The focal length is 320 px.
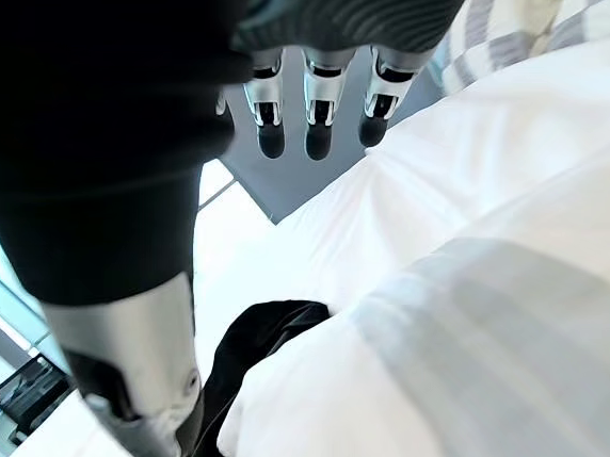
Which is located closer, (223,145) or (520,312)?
(223,145)

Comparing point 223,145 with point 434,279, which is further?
point 434,279

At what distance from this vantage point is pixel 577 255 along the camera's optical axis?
18.5cm

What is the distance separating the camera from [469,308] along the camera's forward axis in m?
0.19

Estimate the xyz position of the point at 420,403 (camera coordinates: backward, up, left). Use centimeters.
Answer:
(-16.8, -9.1, -6.0)

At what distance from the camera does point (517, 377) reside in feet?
0.51

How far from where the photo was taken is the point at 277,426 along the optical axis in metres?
0.20

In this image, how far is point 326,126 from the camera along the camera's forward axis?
197mm

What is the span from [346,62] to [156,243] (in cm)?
12.3

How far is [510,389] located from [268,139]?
7.17 inches

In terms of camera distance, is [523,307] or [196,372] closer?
[196,372]

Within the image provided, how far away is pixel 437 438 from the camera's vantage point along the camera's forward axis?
0.15m

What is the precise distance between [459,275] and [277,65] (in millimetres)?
170

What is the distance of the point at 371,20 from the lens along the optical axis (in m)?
0.08

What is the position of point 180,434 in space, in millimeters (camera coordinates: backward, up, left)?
(-83, -54, 33)

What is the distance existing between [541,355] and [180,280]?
17.4 cm

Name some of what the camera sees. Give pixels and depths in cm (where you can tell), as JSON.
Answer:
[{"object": "black cloth", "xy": [254, 347]}, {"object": "white pillow", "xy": [479, 336], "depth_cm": 17.9}]

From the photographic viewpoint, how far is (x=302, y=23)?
3.06 inches
